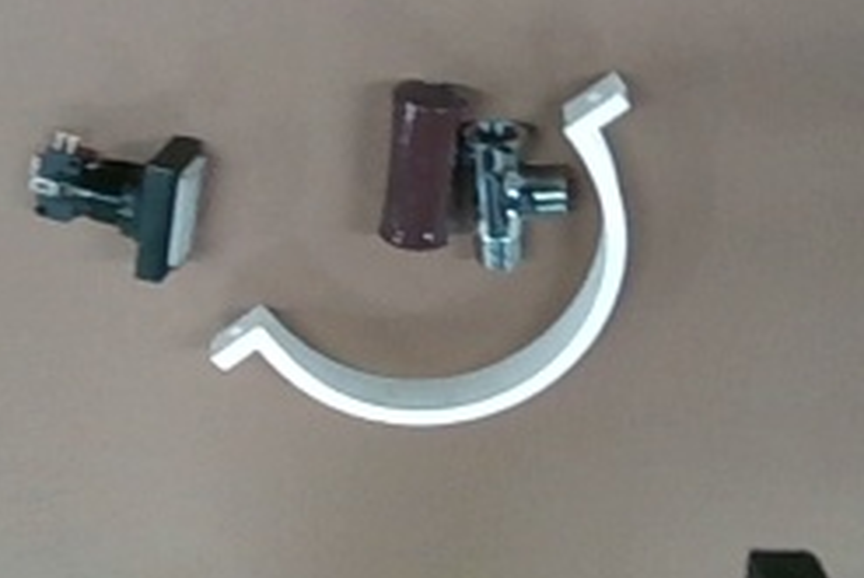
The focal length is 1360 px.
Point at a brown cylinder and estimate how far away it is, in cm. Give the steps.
Pixel: (432, 113)
Endpoints: (416, 251), (433, 83)
Apparent size = √((433 − 416)² + (251 − 83)²) = 169 px
Actual size ≈ 6.5 cm
Distance = focal length × actual size / apparent size = 1360 × 6.5 / 169 = 52.3 cm
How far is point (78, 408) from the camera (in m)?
0.582
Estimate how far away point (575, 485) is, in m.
0.599
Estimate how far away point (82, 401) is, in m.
0.581
